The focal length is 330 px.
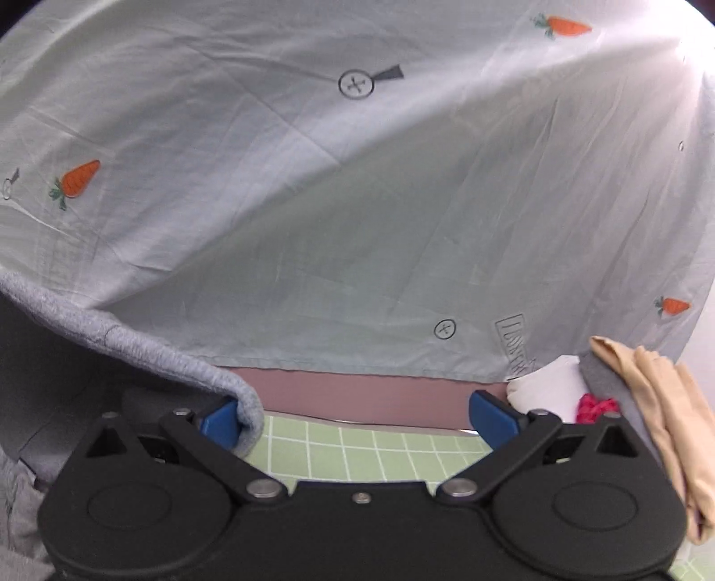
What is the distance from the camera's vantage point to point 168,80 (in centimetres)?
19.1

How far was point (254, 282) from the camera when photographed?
31.5 centimetres

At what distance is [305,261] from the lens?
0.318 metres

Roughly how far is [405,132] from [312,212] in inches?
4.24

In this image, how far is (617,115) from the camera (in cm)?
25.5

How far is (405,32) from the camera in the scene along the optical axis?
8.08 inches

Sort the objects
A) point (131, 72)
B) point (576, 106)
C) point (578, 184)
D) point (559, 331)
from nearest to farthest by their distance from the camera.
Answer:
1. point (131, 72)
2. point (576, 106)
3. point (578, 184)
4. point (559, 331)

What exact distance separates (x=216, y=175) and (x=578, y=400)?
43.5cm

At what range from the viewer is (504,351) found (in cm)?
41.5

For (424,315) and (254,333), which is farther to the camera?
(424,315)

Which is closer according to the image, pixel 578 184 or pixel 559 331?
pixel 578 184

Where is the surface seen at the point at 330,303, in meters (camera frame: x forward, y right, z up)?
(0.343, -0.036, 0.007)

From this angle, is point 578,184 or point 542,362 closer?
point 578,184

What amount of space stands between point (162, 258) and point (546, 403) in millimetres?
435

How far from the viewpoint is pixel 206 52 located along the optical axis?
0.615ft

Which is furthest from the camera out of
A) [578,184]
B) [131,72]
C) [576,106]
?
[578,184]

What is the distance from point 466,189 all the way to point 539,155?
0.092 meters

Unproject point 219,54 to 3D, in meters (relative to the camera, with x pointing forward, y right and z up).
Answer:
(0.191, -0.118, 0.207)

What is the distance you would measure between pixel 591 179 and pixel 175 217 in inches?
17.23

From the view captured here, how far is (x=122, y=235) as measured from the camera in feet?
0.806

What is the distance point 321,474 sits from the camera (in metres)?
0.289

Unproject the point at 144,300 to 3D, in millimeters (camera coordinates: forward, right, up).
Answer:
(279, -220, 10)

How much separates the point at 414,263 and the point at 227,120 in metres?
0.227
